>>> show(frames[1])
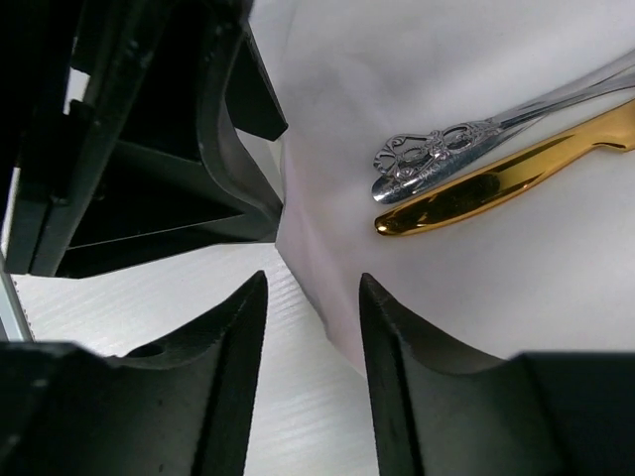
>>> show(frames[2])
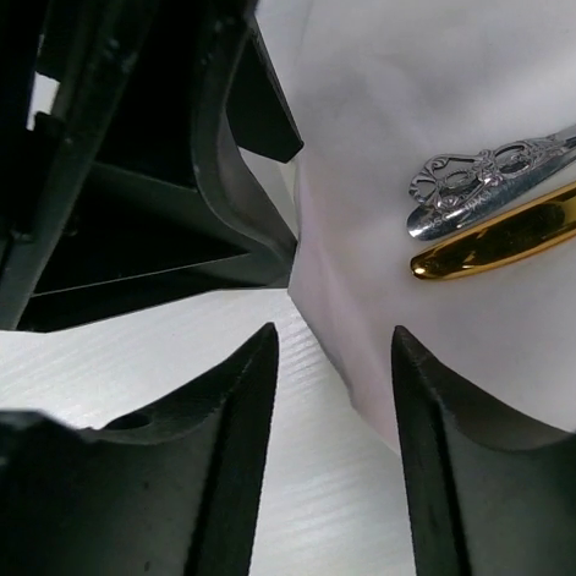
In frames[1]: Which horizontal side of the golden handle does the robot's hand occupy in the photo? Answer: left
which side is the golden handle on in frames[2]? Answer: right
